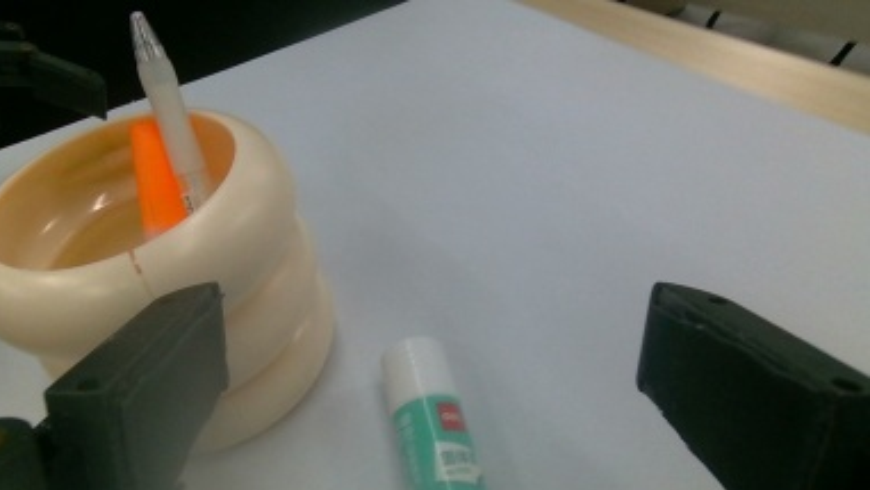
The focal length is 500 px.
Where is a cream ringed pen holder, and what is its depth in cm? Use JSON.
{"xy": [39, 304], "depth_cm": 12.5}
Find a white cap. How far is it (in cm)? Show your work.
Location: (415, 370)
Edge pixels: (382, 380), (446, 361)
Size in the image = √((446 − 382)² + (380 − 361)²) = 67 px
Actual size ≈ 2.4 cm
Distance from the camera = focal length × actual size / size in the image = 500 × 2.4 / 67 = 17.9 cm
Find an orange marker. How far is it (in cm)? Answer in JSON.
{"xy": [160, 199], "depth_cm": 17.6}
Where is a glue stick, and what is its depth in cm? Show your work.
Location: (442, 470)
Edge pixels: (401, 459), (470, 437)
Size in the image = √((470 − 401)² + (459 − 437)²) = 72 px
Actual size ≈ 2.4 cm
Distance from the camera = focal length × actual size / size in the image = 500 × 2.4 / 72 = 16.7 cm
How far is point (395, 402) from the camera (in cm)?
17.5
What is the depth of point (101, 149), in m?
0.18
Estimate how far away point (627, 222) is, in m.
0.24
